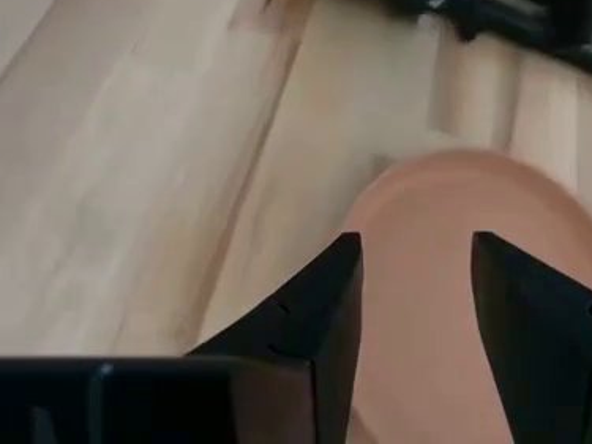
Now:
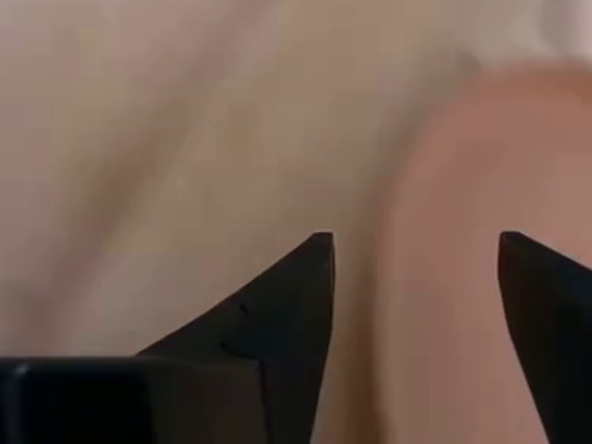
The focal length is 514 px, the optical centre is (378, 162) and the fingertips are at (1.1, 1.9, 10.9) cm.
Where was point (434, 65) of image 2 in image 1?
[358, 163]
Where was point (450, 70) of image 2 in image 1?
[369, 168]
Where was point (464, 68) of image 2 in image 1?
[378, 165]
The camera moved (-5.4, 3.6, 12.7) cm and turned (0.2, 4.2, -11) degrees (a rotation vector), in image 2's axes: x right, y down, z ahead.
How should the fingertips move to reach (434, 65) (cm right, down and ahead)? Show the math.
In image 1: (358, 163)
Lens distortion: small
Without the rotation = (358, 163) rotated by (-0.2, -4.2, 11) degrees = (320, 157)
Shift in x = 320 - 434 = -114 px
Pixels from centre = 320 - 378 = -58 px
Depth = (focal length * move right - pixels from centre * move ahead) / shift = (514 * (-5.4) - (-58) * 12.7) / (-114) = (-2775.6 - (-736.6)) / (-114) = -2039 / (-114) = 17.9 cm
Right of the camera = (x - centre x) * depth / focal length = (434 - 378) * 17.9 / 514 = 2.0 cm
Down from the camera = (y - centre y) * depth / focal length = (65 - 162) * 17.9 / 514 = -3.4 cm
Offset = (right, down, depth) - fingertips = (2.0, -3.4, 17.9) - (1.1, 1.9, 10.9) = (0.9, -5.3, 7.0) cm
Is that point where the fingertips would close? no
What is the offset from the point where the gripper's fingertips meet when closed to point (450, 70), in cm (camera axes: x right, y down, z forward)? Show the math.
In image 1: (369, 168)
Lens distortion: small
Without the rotation = (369, 168) rotated by (-0.2, -4.2, 11) degrees = (330, 164)
Shift in x = 330 - 450 = -120 px
Pixels from centre = 330 - 378 = -48 px
Depth = (focal length * move right - pixels from centre * move ahead) / shift = (514 * (-5.4) - (-48) * 12.7) / (-120) = (-2775.6 - (-609.6)) / (-120) = -2166 / (-120) = 18.1 cm
Right of the camera = (x - centre x) * depth / focal length = (450 - 378) * 18.1 / 514 = 2.5 cm
Down from the camera = (y - centre y) * depth / focal length = (70 - 162) * 18.1 / 514 = -3.2 cm
Offset = (right, down, depth) - fingertips = (2.5, -3.2, 18.1) - (1.1, 1.9, 10.9) = (1.4, -5.1, 7.2) cm
Is that point where the fingertips would close? no
